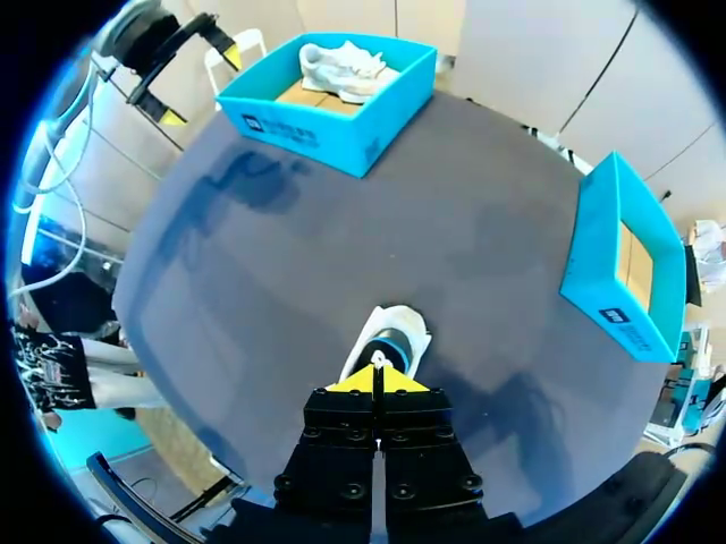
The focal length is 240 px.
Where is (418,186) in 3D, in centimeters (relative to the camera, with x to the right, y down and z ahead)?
(6.6, -15.8, 38.5)

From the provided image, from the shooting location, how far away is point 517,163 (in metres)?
0.39

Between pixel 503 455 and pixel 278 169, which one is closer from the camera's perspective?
pixel 503 455

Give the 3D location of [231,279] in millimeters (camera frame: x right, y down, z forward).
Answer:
(-266, 1, 373)

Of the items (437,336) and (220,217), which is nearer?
(437,336)

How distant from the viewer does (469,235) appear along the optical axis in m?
0.37

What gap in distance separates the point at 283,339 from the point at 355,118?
1.118 ft

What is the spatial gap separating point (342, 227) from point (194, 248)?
1.080ft

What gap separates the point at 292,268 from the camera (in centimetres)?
37.0

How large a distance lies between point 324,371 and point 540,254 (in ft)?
1.36

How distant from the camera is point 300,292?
362mm

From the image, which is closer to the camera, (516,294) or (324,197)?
(516,294)

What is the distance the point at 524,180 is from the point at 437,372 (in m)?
0.39

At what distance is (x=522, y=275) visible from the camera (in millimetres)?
350

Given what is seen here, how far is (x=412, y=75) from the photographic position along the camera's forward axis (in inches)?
11.51

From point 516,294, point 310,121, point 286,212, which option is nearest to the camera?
point 310,121

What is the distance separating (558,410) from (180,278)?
2.637ft

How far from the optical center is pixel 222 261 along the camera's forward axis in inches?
14.96

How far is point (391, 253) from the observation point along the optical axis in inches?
14.43

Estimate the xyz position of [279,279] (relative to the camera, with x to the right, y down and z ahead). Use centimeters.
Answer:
(-16.3, 0.1, 36.8)

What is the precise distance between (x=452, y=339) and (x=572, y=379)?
274 mm

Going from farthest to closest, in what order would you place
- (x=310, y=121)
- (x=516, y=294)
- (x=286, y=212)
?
(x=286, y=212)
(x=516, y=294)
(x=310, y=121)

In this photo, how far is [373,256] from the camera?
0.37 metres
